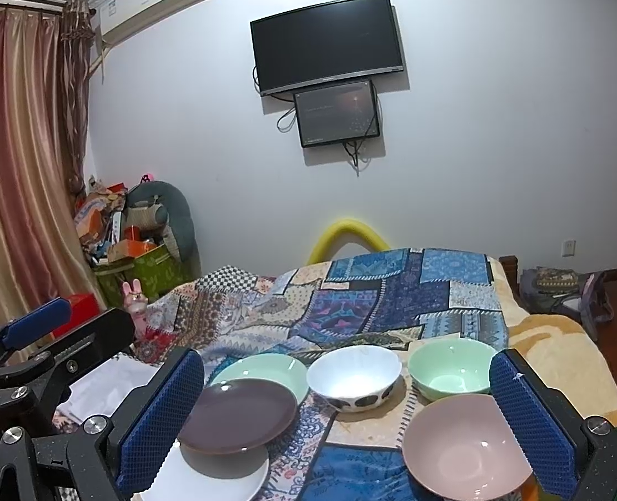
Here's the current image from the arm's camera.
Camera distance of pixel (325,285)?
[A] 1.8 metres [B] 1.0 metres
B
From the camera's viewpoint, is pixel (346,200) closer in than pixel (134,411)?
[A] Yes [B] No
B
Distance of pixel (480,155) relative to pixel (201,46)?
[A] 1.7 metres [B] 3.3 metres
A
